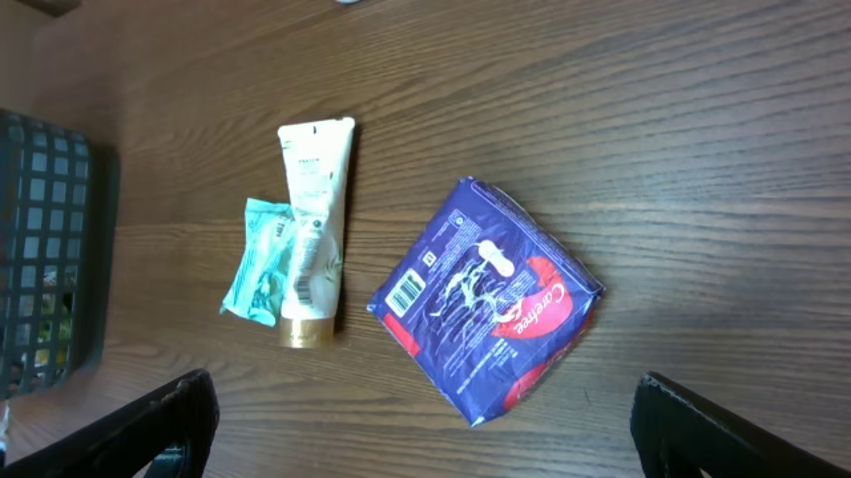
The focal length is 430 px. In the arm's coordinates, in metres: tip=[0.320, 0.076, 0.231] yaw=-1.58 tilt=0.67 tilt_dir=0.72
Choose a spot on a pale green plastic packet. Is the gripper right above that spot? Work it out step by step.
Pale green plastic packet: pixel (253, 300)
Spot straight below the gripper: (566, 311)
Error right in the image ≈ -0.285 m
Error up in the image ≈ -0.009 m, ignoring height (the point only appears above the landing spot because of the viewpoint)
Image right, in the arm's axes = (cos(yaw), sin(yaw)) = (cos(-1.58), sin(-1.58)) = (-0.009, -1.000)
Image up, in the arm's axes = (-sin(yaw), cos(yaw)) = (1.000, -0.009)
Move = error right × image right + error up × image up = -0.285 × (-0.009, -1.000) + (-0.009) × (1.000, -0.009) = (-0.006, 0.285) m
Goal = tip + move = (0.320, 0.076) + (-0.006, 0.285) = (0.314, 0.361) m
Length of the move = √((-0.006)² + 0.285²) = 0.285 m
Lined up (within 0.02 m)? 0.285 ≥ 0.02, so no
